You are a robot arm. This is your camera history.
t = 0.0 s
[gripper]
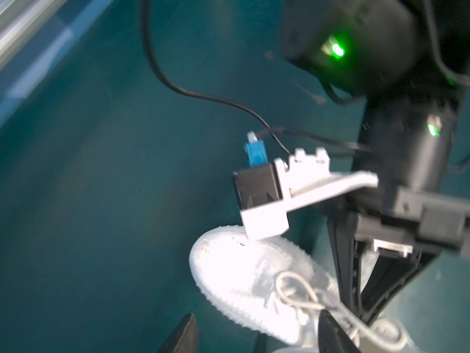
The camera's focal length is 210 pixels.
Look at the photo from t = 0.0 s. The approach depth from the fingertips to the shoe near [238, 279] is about 8.8 centimetres.
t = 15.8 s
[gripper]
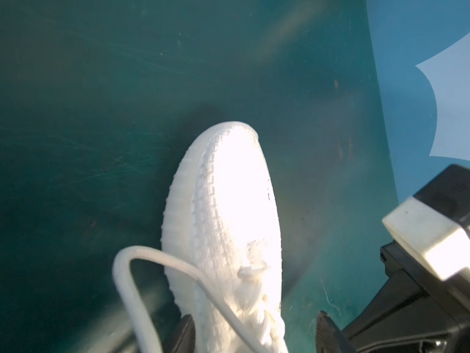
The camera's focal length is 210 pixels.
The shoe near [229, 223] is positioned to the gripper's left.
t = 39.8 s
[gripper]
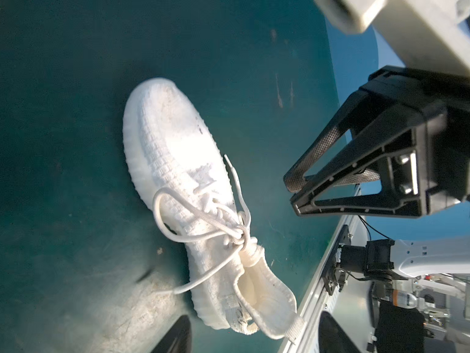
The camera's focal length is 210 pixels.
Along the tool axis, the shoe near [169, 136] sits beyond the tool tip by 12.1 centimetres.
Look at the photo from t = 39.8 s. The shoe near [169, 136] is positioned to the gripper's left.
